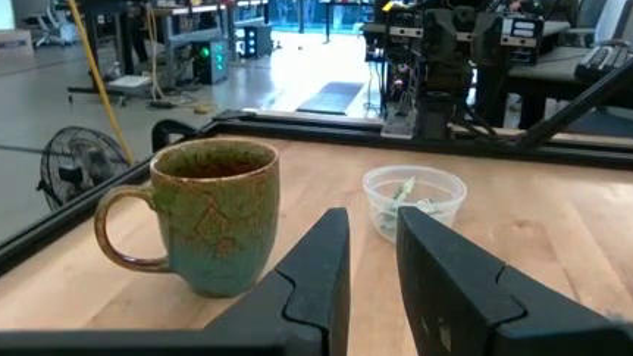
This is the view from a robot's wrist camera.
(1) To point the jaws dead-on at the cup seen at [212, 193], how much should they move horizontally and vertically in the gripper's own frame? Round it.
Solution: It's 0.09 meters left and 0.10 meters down in the gripper's frame.
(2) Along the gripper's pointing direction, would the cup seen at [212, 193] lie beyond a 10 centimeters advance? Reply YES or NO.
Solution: YES
